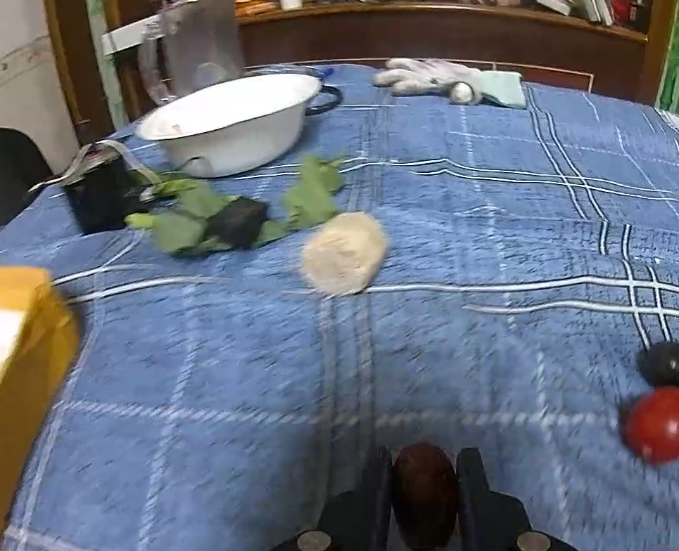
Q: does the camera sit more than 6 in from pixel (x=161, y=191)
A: Yes.
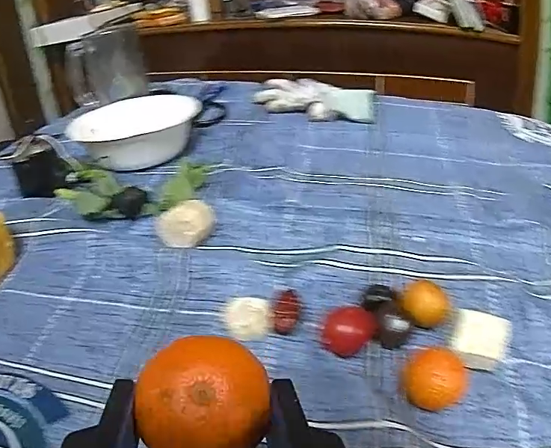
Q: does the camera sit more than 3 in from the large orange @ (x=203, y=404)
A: Yes.
